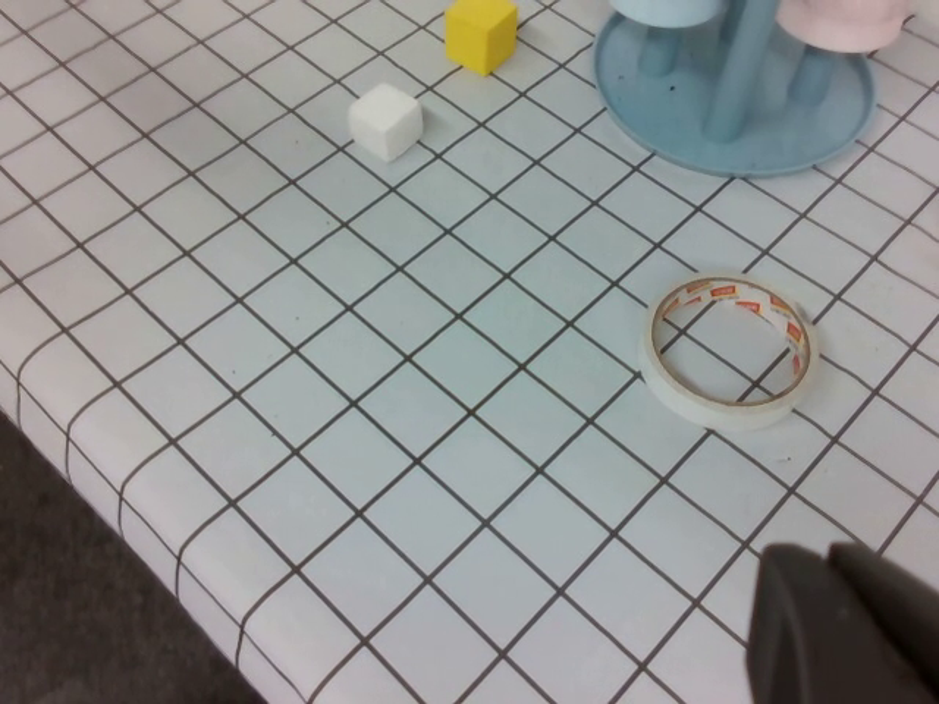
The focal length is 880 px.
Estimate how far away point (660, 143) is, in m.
0.578
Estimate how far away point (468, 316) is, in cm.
50.6
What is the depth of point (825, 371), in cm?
49.3
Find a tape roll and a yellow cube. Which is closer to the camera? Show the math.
Tape roll: pixel (741, 292), depth: about 50.7 cm
Yellow cube: pixel (480, 25), depth: about 58.7 cm
Depths: 50.7 < 58.7
Closer: tape roll
